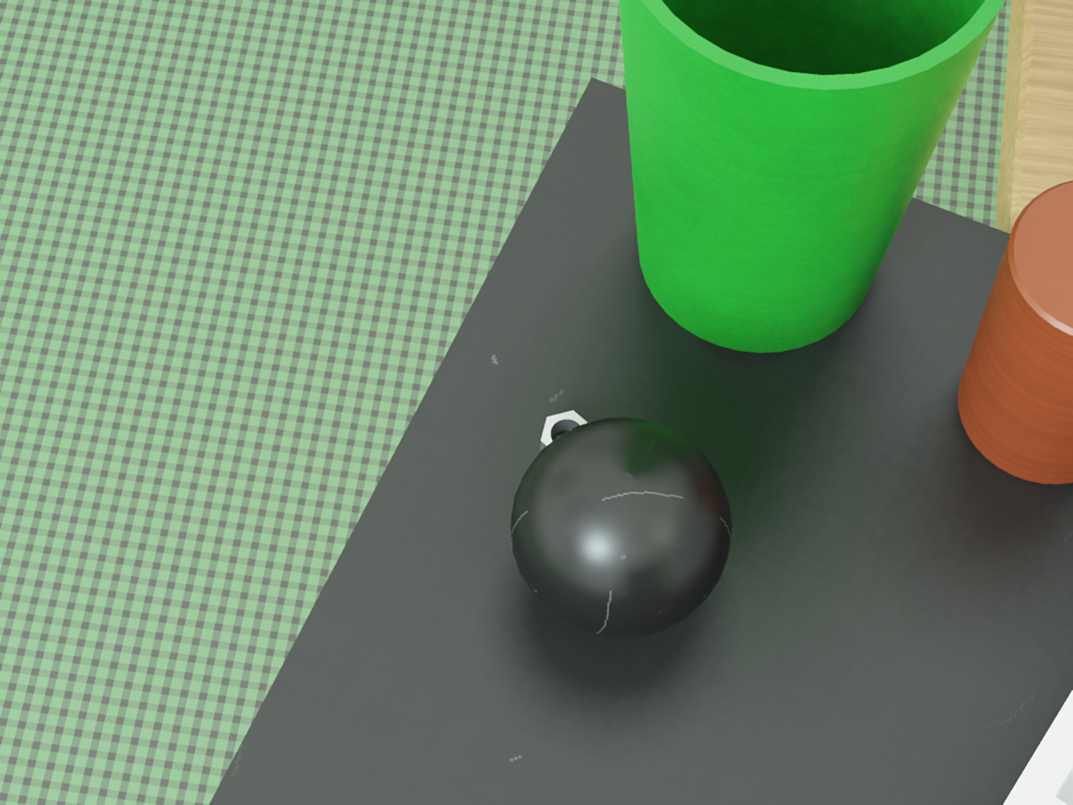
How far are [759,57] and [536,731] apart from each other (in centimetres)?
14.7

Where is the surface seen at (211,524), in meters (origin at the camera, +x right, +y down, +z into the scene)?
(-0.148, 0.056, 1.200)

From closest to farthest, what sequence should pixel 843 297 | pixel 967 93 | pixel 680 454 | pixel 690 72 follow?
1. pixel 690 72
2. pixel 680 454
3. pixel 843 297
4. pixel 967 93

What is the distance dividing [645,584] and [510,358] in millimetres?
79

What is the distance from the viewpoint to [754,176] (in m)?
0.48

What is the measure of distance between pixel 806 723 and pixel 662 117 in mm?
122

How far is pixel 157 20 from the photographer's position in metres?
1.33

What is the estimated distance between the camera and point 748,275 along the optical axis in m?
0.52

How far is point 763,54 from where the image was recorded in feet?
1.79

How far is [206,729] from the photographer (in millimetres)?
1153

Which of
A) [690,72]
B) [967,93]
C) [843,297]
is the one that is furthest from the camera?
[967,93]

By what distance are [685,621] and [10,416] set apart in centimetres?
75.3

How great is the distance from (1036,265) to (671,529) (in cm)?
8.5

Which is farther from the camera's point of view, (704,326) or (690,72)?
(704,326)

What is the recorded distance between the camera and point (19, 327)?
124.7cm

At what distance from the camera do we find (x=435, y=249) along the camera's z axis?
1.27 meters

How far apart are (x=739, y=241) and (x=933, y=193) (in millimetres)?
804

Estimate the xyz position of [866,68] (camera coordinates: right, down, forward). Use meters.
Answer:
(0.067, -0.068, 0.538)

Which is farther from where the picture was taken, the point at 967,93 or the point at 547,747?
the point at 967,93

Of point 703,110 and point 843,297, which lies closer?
point 703,110

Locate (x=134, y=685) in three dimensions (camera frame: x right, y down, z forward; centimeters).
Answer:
(-17.7, 12.5, 116.2)

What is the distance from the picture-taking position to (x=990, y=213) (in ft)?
4.23

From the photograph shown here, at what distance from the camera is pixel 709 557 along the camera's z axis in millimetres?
497
